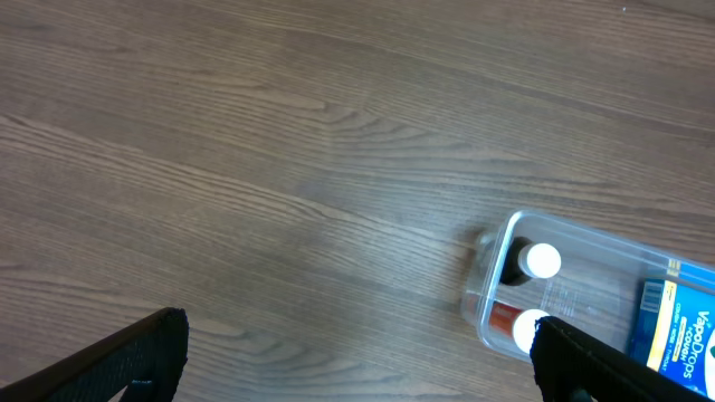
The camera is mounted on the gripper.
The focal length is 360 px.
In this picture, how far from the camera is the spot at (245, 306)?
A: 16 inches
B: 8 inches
A
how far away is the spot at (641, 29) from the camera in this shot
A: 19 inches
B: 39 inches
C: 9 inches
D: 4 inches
A
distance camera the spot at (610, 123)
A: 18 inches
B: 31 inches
A
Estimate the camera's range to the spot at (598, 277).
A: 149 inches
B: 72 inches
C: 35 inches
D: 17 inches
D
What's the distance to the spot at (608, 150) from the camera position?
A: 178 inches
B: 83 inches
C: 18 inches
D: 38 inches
C
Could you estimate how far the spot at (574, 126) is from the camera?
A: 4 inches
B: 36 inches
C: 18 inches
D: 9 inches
C
